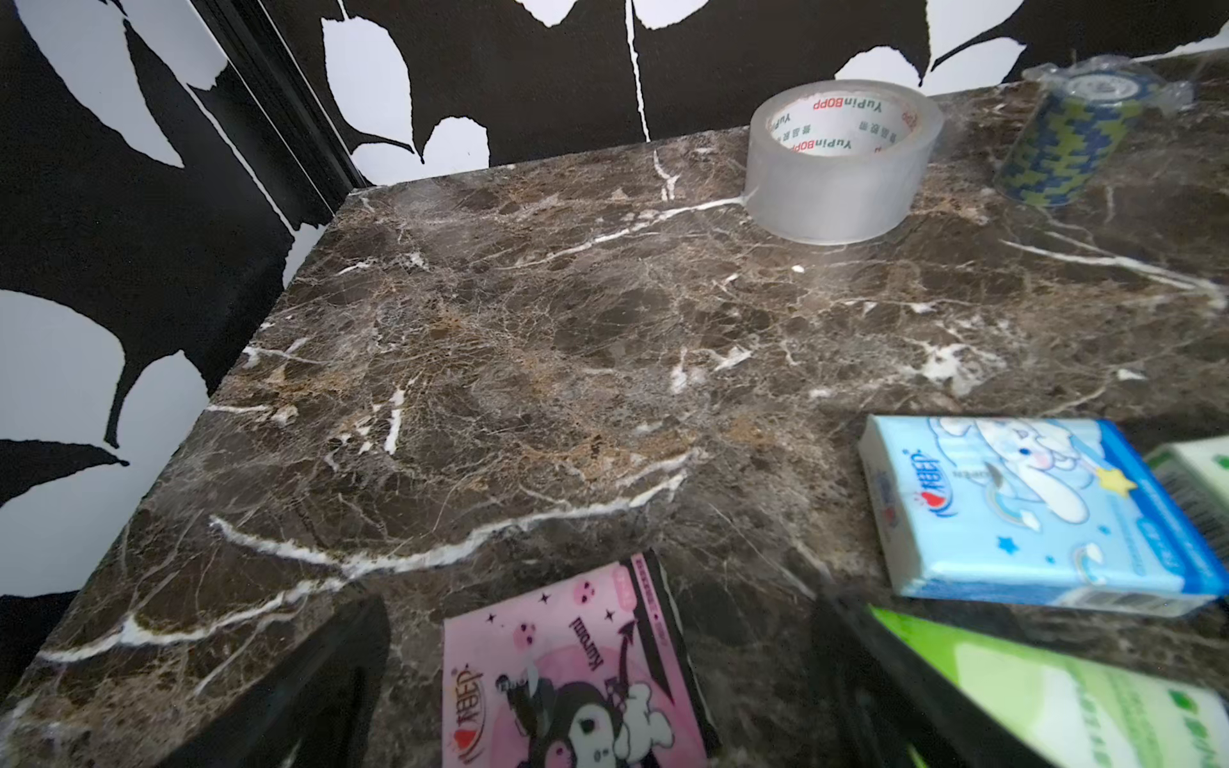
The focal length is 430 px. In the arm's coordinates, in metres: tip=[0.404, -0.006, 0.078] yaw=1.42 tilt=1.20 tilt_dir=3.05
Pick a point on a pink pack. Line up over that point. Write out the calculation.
Pink pack: at (570, 681)
Going straight down, the gripper lands at: (623, 651)
Offset right in the image ~ -0.015 m
Offset up in the image ~ -0.005 m
Image right, in the arm's axes = (cos(yaw), sin(yaw)) = (cos(1.42), sin(1.42)) = (0.150, 0.989)
Image up, in the arm's axes = (-sin(yaw), cos(yaw)) = (-0.989, 0.150)
Move = offset right * image right + offset up * image up = -0.015 * (0.150, 0.989) + (-0.005) * (-0.989, 0.150) = (0.003, -0.016) m
Target = tip + move = (0.404, -0.006) + (0.003, -0.016) = (0.407, -0.022) m
Distance to move = sqrt(0.003**2 + (-0.016)**2) = 0.016 m
Lined up before the move (within 0.02 m)? 0.016 < 0.02, so yes
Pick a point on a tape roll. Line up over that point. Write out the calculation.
Tape roll: at (842, 137)
Going straight down, the gripper lands at: (623, 651)
Offset right in the image ~ 0.155 m
Offset up in the image ~ 0.273 m
Image right, in the arm's axes = (cos(yaw), sin(yaw)) = (cos(1.42), sin(1.42)) = (0.150, 0.989)
Image up, in the arm's axes = (-sin(yaw), cos(yaw)) = (-0.989, 0.150)
Move = offset right * image right + offset up * image up = 0.155 * (0.150, 0.989) + 0.273 * (-0.989, 0.150) = (-0.247, 0.194) m
Target = tip + move = (0.404, -0.006) + (-0.247, 0.194) = (0.157, 0.188) m
Distance to move = sqrt((-0.247)**2 + 0.194**2) = 0.314 m
Lined up before the move (within 0.02 m)? 0.314 >= 0.02, so no
